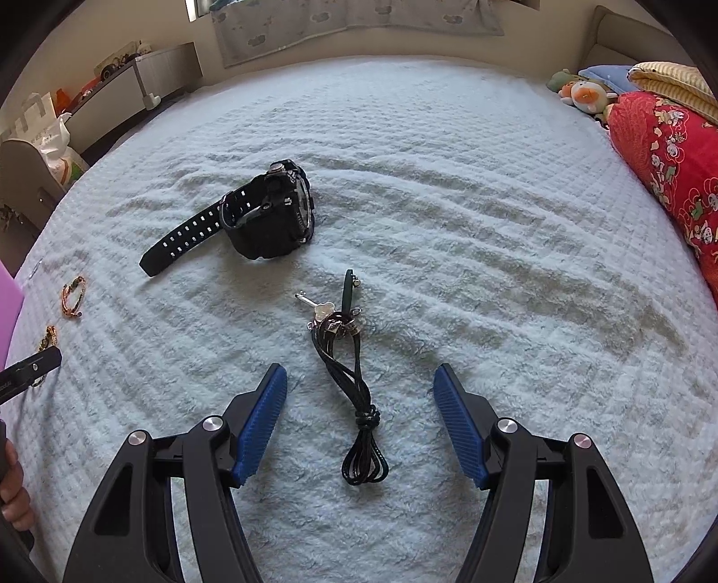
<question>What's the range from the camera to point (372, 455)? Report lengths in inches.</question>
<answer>About 4 in.</answer>
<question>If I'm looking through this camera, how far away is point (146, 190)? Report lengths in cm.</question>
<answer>About 25 cm.</answer>
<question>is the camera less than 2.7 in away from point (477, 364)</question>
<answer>No.</answer>
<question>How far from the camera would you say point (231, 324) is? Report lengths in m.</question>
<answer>About 0.14 m.</answer>
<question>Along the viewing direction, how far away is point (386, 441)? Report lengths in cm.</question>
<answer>About 11 cm.</answer>
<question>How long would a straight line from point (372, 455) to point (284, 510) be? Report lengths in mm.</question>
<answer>About 46 mm.</answer>
